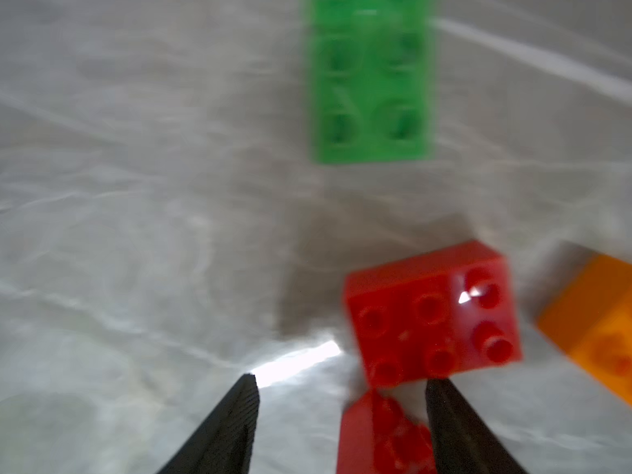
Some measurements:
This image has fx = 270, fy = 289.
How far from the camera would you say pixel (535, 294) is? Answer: The camera is 9.2 cm from pixel (535, 294).
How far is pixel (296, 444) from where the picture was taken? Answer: Roughly 12.4 cm from the viewpoint.
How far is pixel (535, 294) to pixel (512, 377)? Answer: That's roughly 3.2 cm.
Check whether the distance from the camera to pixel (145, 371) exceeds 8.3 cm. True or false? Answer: true
